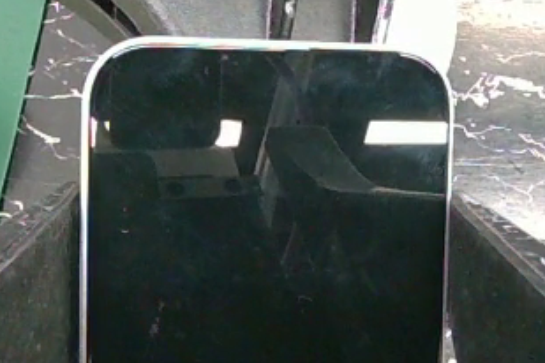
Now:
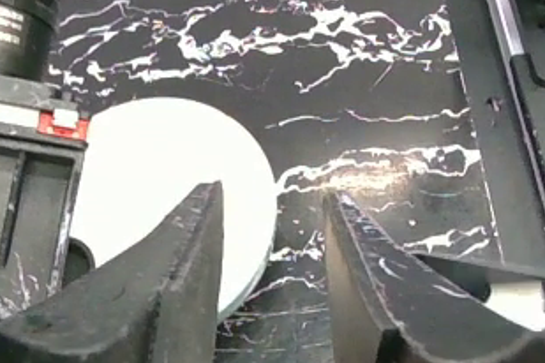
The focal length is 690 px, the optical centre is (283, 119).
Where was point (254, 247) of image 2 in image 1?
hidden
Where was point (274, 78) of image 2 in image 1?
out of view
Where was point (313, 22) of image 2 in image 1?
out of view
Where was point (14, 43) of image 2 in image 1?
moved
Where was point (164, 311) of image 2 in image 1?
on the gripper
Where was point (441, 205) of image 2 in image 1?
out of view
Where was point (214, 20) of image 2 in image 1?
out of view
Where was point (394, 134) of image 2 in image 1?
out of view
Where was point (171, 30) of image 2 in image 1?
out of view
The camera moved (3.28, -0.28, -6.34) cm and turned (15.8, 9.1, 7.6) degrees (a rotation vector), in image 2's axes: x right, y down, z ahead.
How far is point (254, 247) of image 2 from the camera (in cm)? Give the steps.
In image 1: hidden, so can't triangulate
Depth by eye ~ 37.8 cm
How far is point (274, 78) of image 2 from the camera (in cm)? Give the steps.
In image 1: out of view, so can't triangulate
Depth by eye ~ 53.0 cm
